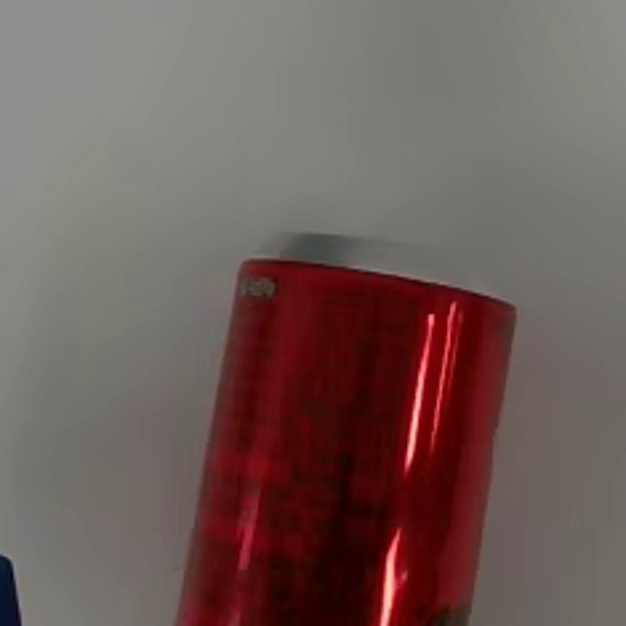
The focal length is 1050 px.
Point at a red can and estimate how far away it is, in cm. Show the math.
Location: (331, 566)
Edge pixels: (191, 542), (475, 588)
Size in pixels = √((475 - 191)² + (588 - 542)²) = 288 px
Physical size ≈ 5.0 cm
Depth = focal length · physical size / size in pixels = 1050 · 5.0 / 288 = 18.2 cm
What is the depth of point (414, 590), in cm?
17.1
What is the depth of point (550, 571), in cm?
21.5
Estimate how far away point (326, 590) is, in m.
0.167
